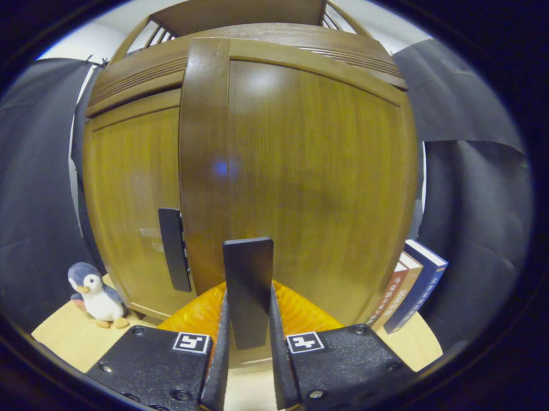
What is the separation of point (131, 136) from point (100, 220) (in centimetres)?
19.4

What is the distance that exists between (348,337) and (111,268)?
0.453m

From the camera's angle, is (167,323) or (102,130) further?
(102,130)

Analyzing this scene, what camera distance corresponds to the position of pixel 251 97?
11.8cm

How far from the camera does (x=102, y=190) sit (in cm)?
22.6

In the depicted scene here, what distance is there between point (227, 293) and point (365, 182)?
0.507ft

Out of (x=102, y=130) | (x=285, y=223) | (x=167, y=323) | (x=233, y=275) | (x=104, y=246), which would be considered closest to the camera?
(x=167, y=323)

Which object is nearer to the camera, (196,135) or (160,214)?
(196,135)

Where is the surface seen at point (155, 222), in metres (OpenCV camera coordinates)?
(-0.176, 0.029, 0.240)

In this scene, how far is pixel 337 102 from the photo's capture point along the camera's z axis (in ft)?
0.447

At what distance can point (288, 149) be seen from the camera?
0.447 feet

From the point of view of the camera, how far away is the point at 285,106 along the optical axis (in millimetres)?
127

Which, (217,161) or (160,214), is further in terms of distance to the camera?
(160,214)

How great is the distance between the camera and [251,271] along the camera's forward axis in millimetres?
107

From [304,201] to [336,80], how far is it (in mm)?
133

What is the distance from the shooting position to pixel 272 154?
0.439 ft

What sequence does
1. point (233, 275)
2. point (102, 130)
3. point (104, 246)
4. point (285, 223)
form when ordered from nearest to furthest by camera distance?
point (233, 275) → point (285, 223) → point (102, 130) → point (104, 246)

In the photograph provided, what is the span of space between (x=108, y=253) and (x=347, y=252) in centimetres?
42.5

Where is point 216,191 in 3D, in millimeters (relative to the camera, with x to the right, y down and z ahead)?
(-40, -11, 126)

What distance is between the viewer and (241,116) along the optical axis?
0.391ft

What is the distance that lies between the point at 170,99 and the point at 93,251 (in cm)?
88.7

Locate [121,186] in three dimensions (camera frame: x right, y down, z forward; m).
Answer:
(-0.240, -0.037, 0.226)

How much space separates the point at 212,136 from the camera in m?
0.114
